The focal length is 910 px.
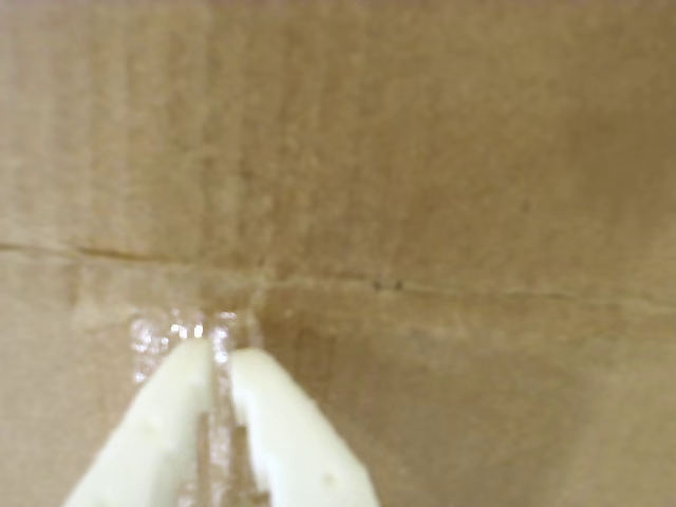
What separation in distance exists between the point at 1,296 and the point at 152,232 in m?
0.017

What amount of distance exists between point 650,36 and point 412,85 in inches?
0.92

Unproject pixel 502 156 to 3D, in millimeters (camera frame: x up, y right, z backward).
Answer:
(8, 16, -91)

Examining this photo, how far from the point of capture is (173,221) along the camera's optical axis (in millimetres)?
92

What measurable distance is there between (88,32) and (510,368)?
5.5cm

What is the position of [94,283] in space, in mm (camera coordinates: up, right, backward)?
(-4, -25, -93)

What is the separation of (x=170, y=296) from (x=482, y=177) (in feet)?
0.111

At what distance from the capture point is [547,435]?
10.1cm

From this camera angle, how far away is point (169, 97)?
88 millimetres

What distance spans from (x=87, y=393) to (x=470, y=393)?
0.041 metres

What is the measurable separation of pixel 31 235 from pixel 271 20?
32mm

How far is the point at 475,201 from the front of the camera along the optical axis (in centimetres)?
9.3

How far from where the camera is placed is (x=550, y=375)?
3.89 inches

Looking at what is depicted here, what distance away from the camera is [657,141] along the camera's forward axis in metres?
0.092

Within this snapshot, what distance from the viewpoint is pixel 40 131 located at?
89mm

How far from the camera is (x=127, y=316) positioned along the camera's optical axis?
0.308ft

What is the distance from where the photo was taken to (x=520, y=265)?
9.5 centimetres

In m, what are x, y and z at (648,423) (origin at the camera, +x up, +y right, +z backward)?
(-0.020, 0.034, -0.101)
